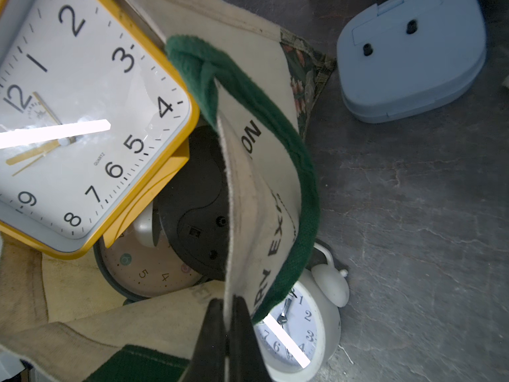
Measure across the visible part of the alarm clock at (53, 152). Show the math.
Actual size ~ 15.0 cm
Opposite edges: (15, 237), (119, 7)
Size in pixels = sqrt((119 - 15)**2 + (237 - 7)**2) = 252 px
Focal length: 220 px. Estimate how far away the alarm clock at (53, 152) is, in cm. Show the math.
Depth = focal length * actual size / size in pixels = 220 * 15.0 / 252 = 13.1 cm
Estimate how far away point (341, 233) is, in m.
0.21
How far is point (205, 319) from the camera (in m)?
0.08
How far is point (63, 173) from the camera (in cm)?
14.0
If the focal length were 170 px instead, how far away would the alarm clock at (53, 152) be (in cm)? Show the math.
Depth = focal length * actual size / size in pixels = 170 * 15.0 / 252 = 10.1 cm
